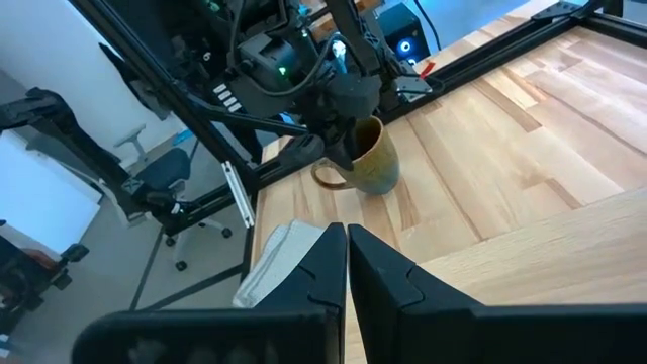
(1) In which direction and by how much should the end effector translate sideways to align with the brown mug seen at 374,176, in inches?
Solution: 2.8 right
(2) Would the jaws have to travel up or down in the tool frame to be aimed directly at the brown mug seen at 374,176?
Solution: down
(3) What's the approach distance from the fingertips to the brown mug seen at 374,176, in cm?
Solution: 39.9
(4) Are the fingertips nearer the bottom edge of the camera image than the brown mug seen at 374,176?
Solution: yes
